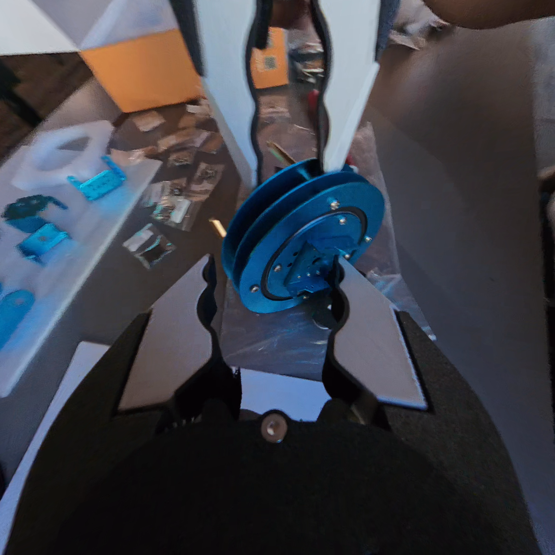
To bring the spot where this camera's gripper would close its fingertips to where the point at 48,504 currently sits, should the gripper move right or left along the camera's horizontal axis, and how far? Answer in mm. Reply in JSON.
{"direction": "left", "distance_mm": 43}

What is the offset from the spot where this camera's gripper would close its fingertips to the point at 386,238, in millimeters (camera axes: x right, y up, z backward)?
(111, 25, -84)

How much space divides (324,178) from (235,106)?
55 mm

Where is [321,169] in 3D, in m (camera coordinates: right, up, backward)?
(0.024, 0.059, -0.128)

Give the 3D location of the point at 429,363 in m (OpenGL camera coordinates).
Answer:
(0.046, -0.026, -0.071)

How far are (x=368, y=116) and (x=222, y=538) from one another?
1.326 feet

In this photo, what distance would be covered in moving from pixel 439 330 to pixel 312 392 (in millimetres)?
119

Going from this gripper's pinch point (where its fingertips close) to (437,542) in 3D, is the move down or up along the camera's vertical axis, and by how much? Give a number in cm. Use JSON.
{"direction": "down", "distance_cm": 5.7}

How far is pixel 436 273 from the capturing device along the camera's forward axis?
0.216 meters

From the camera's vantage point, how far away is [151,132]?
1.216 feet

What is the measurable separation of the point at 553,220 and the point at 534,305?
0.531 feet

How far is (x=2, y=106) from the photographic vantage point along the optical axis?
209.1cm

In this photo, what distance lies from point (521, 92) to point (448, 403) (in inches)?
17.50

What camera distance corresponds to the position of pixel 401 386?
64 millimetres

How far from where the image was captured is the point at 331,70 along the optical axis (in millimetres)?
103

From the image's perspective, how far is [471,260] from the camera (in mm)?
217

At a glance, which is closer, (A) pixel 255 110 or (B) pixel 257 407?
(A) pixel 255 110

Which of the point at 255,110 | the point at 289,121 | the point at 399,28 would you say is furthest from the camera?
the point at 399,28

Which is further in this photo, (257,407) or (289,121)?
(289,121)

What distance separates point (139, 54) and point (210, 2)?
0.361 metres

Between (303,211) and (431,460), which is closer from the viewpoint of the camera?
(431,460)

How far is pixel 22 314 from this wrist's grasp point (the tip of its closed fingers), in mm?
294

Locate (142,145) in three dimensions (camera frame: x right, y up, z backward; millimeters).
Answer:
(-209, 203, -359)

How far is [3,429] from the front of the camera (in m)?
0.209

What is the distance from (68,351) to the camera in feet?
0.760

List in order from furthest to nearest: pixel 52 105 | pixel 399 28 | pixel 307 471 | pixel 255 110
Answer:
pixel 52 105, pixel 399 28, pixel 255 110, pixel 307 471

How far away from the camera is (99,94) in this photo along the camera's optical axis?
1.472ft
